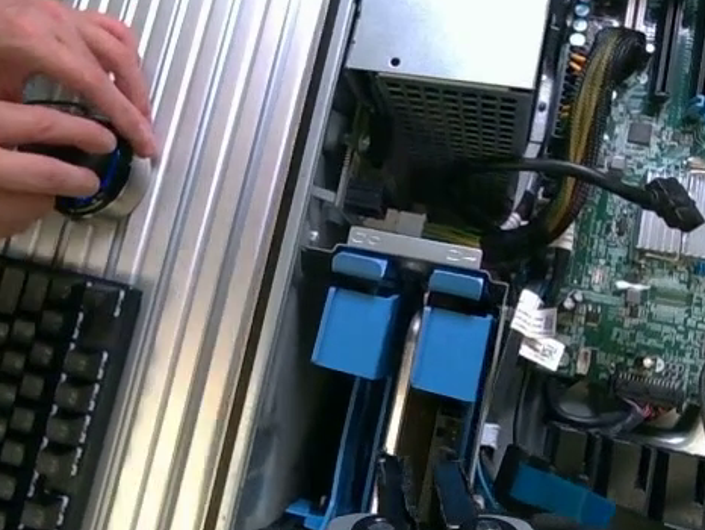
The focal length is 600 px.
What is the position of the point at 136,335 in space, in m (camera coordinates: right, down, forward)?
(-0.138, 0.045, 0.387)

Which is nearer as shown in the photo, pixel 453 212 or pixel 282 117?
pixel 453 212

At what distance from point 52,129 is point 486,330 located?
0.845ft

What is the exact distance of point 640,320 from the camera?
303 mm

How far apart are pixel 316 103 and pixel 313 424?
127 millimetres

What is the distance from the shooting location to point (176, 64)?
41.6cm

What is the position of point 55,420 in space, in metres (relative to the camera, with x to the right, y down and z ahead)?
(-0.173, 0.090, 0.351)

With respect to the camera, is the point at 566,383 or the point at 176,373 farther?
the point at 176,373

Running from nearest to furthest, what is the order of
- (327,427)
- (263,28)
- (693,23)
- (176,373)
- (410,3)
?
(410,3)
(327,427)
(693,23)
(176,373)
(263,28)

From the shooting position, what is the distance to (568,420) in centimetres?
29.8

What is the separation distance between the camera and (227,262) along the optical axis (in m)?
0.384

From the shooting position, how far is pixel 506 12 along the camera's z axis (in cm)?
19.0

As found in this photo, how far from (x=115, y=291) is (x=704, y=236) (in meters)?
0.330

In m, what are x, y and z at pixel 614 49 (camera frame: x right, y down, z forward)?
(0.111, -0.091, 0.245)

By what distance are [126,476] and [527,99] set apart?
32.5 cm

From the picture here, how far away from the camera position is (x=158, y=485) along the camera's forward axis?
1.207 feet

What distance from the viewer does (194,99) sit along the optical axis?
0.409 meters

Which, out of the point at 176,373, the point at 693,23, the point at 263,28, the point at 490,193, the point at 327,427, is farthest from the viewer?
the point at 263,28

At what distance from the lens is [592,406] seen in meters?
0.307

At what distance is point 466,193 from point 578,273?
0.268 ft

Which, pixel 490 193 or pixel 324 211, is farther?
pixel 490 193

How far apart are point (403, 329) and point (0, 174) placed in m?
0.215

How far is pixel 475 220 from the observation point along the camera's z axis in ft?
1.015
